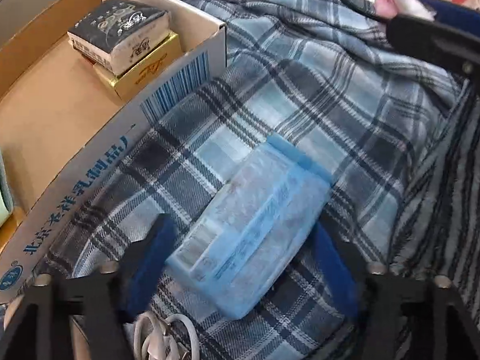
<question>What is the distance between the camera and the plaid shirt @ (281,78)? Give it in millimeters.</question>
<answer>About 154 millimeters</answer>
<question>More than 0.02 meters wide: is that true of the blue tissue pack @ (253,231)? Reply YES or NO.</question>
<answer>YES</answer>
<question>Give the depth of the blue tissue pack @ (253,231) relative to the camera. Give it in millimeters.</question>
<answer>About 98 millimeters</answer>
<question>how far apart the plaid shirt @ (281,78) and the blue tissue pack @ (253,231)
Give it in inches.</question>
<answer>About 4.0 inches</answer>
